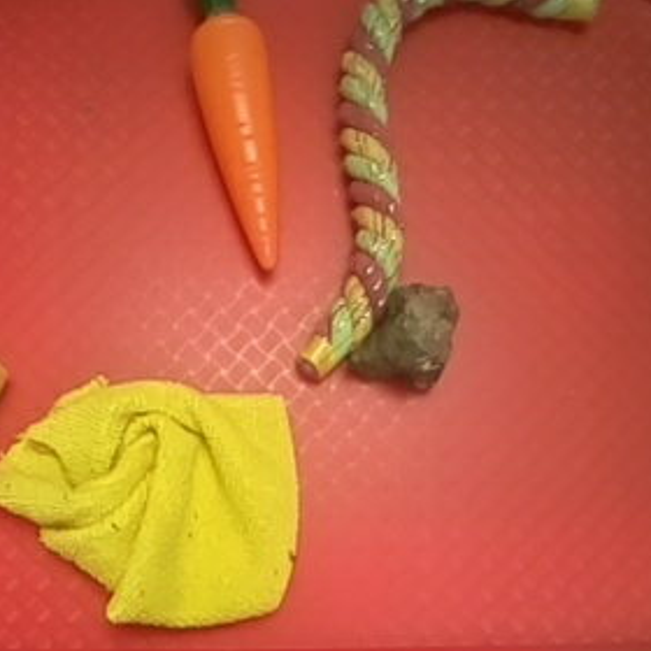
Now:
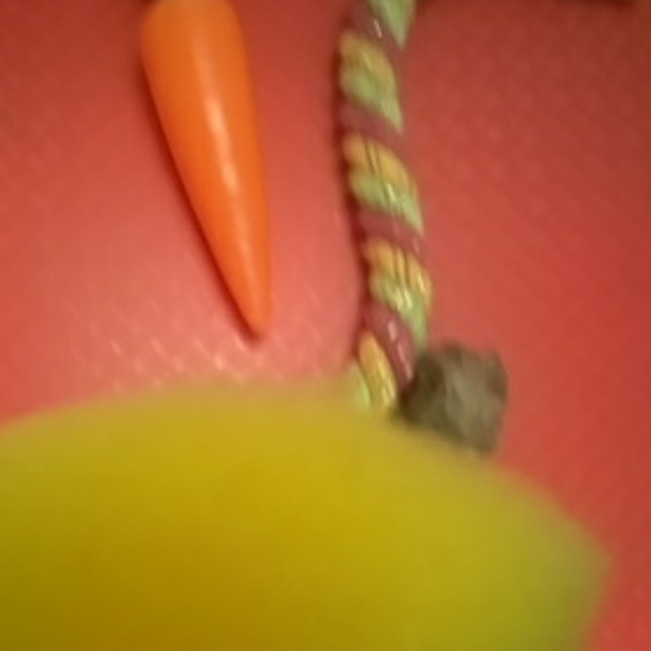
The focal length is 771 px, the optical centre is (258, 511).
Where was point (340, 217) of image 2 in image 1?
[338, 190]
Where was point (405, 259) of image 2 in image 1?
[383, 219]
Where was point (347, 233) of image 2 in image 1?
[343, 203]
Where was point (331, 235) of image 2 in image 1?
[330, 204]
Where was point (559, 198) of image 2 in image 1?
[515, 180]
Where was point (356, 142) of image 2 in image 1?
[351, 132]
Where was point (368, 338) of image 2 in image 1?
[352, 279]
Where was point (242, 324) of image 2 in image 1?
[258, 267]
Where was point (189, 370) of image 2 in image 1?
[214, 301]
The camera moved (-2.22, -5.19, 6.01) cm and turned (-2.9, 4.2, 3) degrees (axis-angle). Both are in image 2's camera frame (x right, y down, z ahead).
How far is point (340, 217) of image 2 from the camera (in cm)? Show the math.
In image 1: (338, 190)
Lens distortion: small
With the camera's turn undone = (338, 190) rotated by (2.9, -4.2, -3) degrees = (264, 142)
Disparity in x = 264 - 340 = -76 px
Pixels from centre = 264 - 258 = 6 px
Depth = (focal length * move right - pixels from centre * move ahead) / disparity = (771 * (-2.22) - 6 * 6.01) / (-76) = (-1711.62 - 36.06) / (-76) = -1747.68 / (-76) = 23.0 cm
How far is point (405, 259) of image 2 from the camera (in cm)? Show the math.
In image 1: (383, 219)
Lens distortion: small
With the camera's turn undone = (383, 219) rotated by (2.9, -4.2, -3) degrees = (311, 171)
Disparity in x = 311 - 405 = -94 px
Pixels from centre = 311 - 258 = 53 px
Depth = (focal length * move right - pixels from centre * move ahead) / disparity = (771 * (-2.22) - 53 * 6.01) / (-94) = (-1711.62 - 318.53) / (-94) = -2030.15 / (-94) = 21.6 cm
